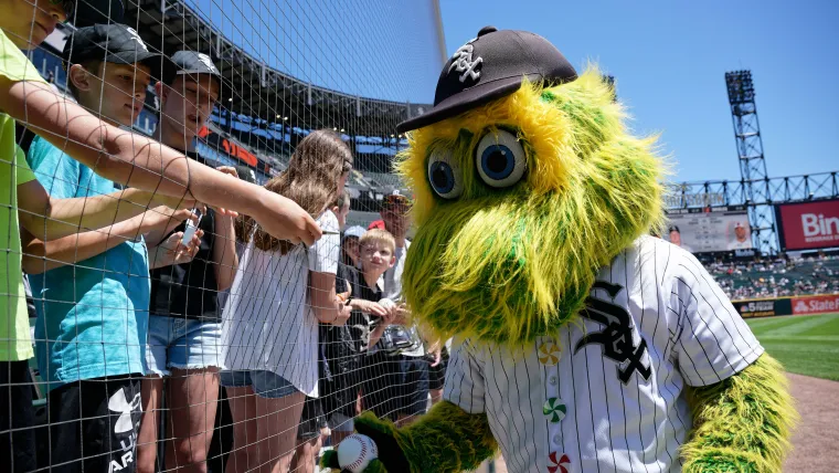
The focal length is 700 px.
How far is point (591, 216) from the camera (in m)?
1.443
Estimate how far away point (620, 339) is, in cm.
143.9
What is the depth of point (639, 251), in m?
1.512
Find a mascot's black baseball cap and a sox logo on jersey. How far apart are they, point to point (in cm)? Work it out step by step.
Mascot's black baseball cap: at (491, 73), depth ≈ 157.9 cm
Sox logo on jersey: at (615, 334), depth ≈ 144.2 cm
Difference in the image plane ≈ 61.5 cm
Depth difference = 157.9 − 144.2 = 13.7 cm
Straight-line distance = √(difference in the image plane² + depth difference²) = √(61.5² + 13.7²) = 63.0 cm
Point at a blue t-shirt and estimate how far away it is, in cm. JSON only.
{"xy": [88, 292], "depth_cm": 165.8}
